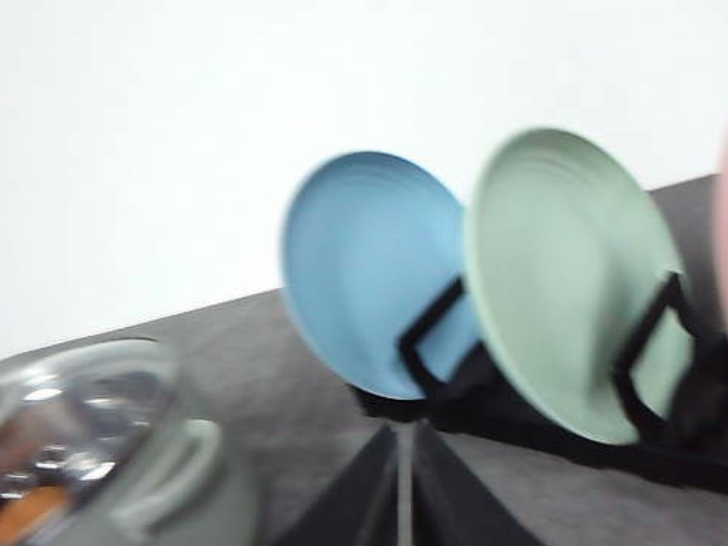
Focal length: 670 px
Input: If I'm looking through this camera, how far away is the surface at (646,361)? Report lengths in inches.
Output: 17.3 inches
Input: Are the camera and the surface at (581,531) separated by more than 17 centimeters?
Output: Yep
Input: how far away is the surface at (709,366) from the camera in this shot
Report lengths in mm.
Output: 416 millimeters
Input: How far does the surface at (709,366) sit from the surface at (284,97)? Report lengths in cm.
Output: 54.5 centimeters
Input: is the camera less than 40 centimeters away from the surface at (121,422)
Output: Nope
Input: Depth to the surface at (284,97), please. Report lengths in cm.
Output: 78.3 centimeters
